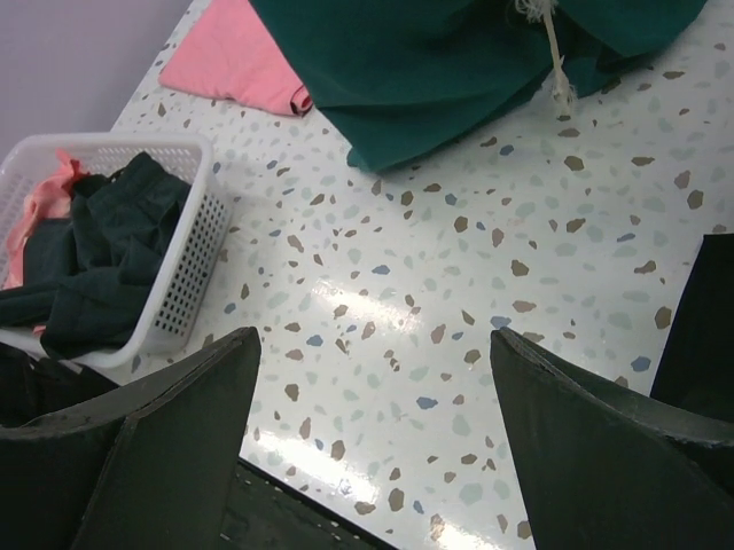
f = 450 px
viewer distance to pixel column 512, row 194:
18 in
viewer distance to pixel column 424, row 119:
17 in
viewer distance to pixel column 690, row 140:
17 in
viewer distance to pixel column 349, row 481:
16 in
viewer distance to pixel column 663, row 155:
17 in
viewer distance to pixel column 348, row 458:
17 in
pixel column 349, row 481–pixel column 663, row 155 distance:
17 in
